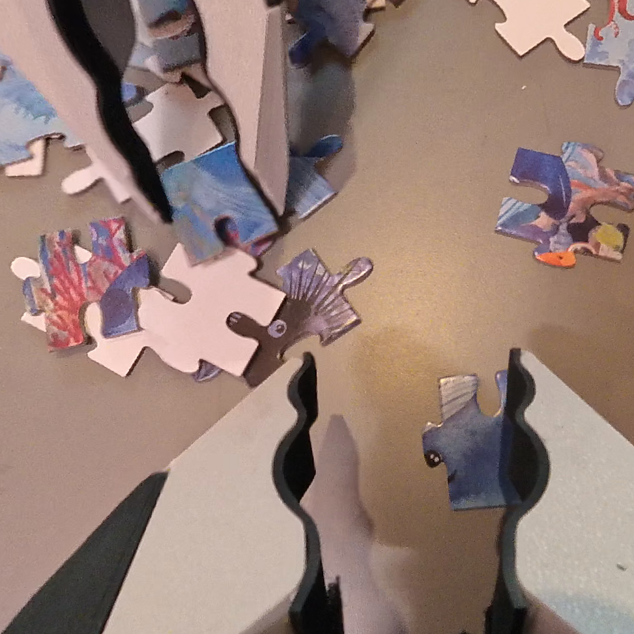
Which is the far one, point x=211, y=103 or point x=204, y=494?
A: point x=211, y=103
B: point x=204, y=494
A

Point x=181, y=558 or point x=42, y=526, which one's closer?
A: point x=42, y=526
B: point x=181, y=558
B

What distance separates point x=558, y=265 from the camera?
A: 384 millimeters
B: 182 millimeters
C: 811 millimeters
B

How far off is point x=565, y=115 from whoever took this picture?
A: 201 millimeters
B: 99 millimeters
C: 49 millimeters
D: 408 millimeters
A

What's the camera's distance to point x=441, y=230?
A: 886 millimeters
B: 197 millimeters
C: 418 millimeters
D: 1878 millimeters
B

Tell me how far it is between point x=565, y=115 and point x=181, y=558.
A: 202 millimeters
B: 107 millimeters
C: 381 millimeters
A

